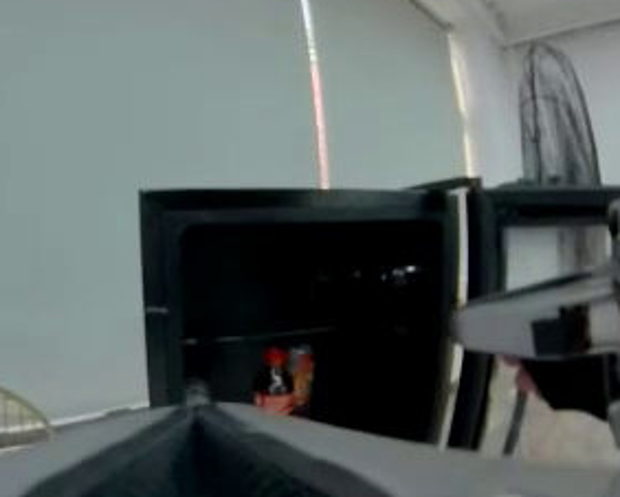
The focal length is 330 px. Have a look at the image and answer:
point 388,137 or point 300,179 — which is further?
point 388,137

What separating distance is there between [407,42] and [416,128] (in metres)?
0.577

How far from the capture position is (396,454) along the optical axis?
0.078m

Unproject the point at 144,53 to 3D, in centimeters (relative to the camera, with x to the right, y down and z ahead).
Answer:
(-45.9, -60.6, 82.3)

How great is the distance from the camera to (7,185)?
571 millimetres

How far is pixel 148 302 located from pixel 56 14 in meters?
0.957

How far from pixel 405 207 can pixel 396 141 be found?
5.017ft

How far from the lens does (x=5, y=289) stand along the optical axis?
1.896 ft

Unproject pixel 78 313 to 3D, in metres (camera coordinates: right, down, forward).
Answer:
(-0.601, 0.184, 0.720)

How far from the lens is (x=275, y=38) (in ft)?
3.967

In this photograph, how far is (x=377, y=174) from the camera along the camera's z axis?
1672mm

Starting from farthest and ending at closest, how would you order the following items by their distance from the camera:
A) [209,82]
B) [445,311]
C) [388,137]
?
[388,137]
[209,82]
[445,311]

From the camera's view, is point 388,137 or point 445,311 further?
point 388,137

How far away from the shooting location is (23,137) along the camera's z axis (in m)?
0.591

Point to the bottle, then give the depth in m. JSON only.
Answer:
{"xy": [275, 379], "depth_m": 0.500}

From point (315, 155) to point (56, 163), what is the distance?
976 mm

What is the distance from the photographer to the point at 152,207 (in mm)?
276

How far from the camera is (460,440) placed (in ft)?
1.341
